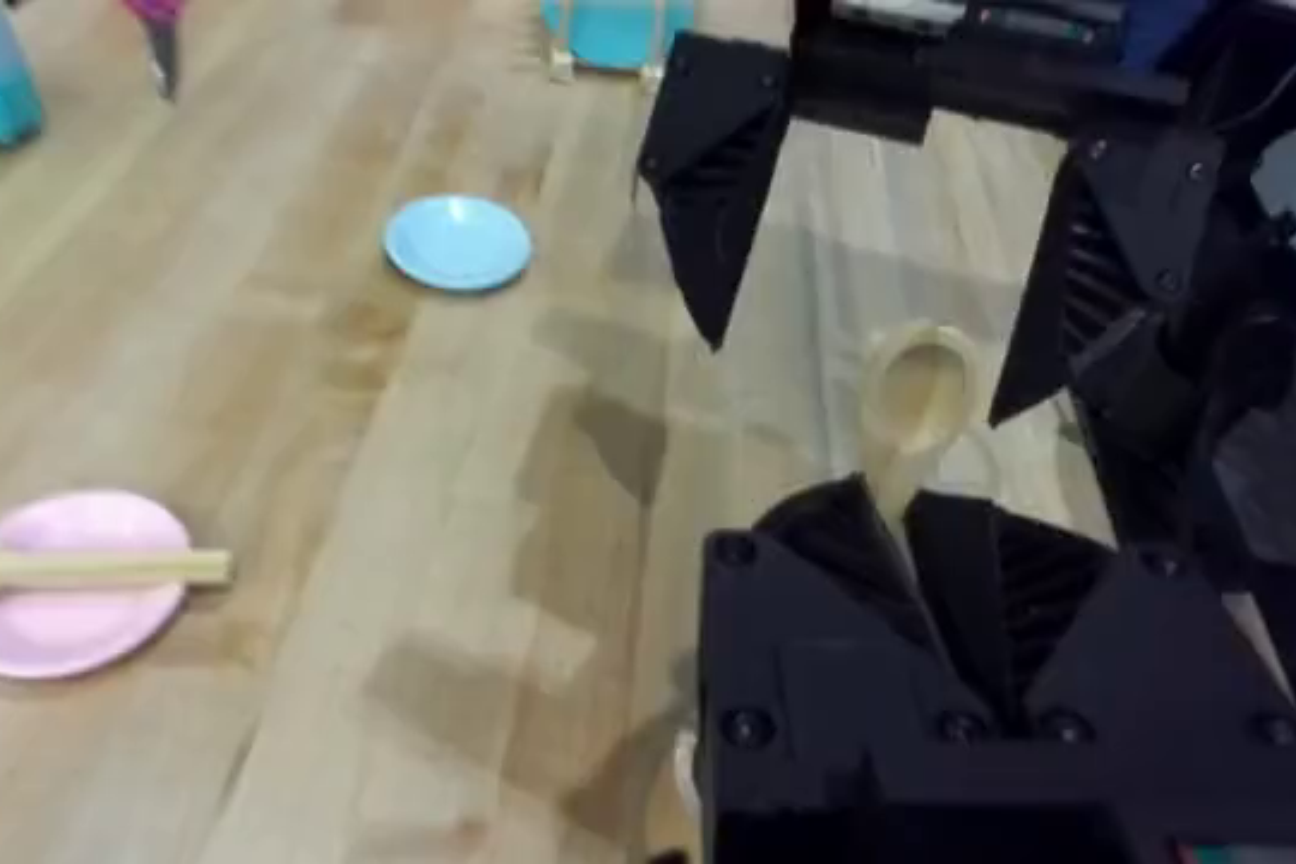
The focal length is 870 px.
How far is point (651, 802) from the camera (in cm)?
32.6
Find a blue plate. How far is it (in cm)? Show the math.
Location: (457, 246)
Opposite edges: (382, 242), (531, 242)
Size in the image = 531 − 382 = 149 px
Physical size ≈ 8.2 cm
Depth = focal length × physical size ÷ size in the image = 870 × 8.2 ÷ 149 = 47.9 cm
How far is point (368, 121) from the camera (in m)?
0.571
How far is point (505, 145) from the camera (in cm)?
58.1
